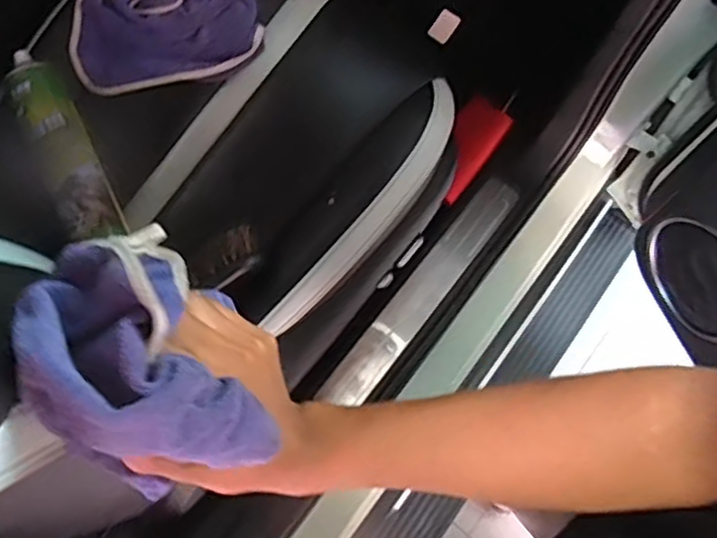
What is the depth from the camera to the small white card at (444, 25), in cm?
114.4
